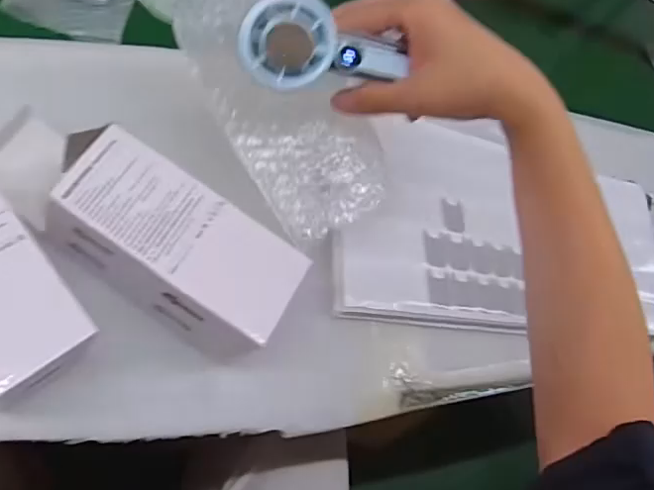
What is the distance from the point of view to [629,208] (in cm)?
74.7

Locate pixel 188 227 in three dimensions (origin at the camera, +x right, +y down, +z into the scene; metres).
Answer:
(-0.086, -0.011, 0.370)

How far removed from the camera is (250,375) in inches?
16.72

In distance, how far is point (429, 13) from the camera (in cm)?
35.1

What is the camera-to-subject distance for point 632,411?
13.11 inches

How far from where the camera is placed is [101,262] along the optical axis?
1.248 ft

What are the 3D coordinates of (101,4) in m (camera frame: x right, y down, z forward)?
(-0.198, -0.221, 0.496)

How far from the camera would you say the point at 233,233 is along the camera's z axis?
0.382 meters

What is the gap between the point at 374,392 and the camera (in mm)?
476

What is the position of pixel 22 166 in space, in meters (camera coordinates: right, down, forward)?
(-0.212, -0.055, 0.385)

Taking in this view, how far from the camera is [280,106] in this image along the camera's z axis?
0.403m

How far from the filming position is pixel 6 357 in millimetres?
285
